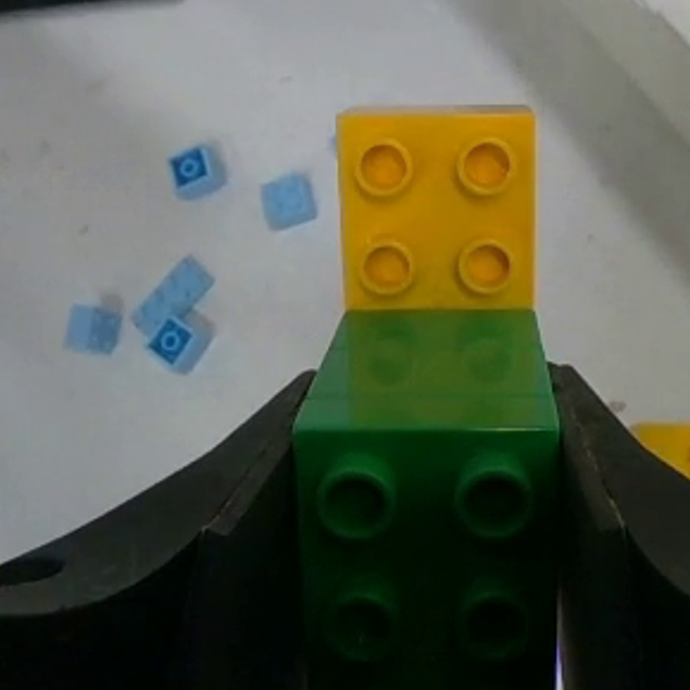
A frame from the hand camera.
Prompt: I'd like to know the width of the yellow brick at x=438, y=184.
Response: It measures about 3.0 cm.

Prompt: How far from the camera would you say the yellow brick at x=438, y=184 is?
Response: 14.7 cm from the camera.

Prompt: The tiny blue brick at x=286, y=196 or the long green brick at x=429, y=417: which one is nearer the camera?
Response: The long green brick is in front.

